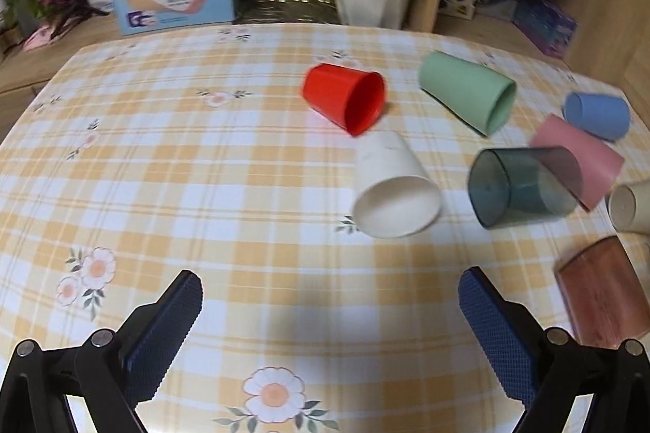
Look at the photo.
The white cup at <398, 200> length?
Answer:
3.2 inches
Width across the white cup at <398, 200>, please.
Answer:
2.2 inches
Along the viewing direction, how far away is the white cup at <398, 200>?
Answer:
8.9 inches
